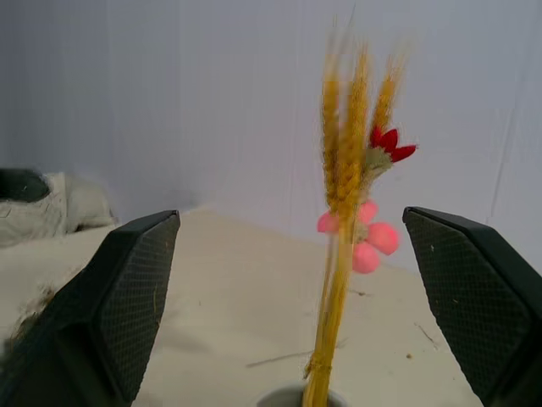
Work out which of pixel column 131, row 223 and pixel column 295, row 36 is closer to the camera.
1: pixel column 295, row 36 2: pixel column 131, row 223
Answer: 2
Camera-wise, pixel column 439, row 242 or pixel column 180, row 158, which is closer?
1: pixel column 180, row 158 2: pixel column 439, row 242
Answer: 2
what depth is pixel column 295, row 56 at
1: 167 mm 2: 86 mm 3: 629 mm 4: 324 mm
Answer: 3
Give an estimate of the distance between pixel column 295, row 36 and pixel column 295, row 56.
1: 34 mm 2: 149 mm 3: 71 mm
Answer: 1
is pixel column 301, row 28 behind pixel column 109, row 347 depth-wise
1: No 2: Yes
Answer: 2
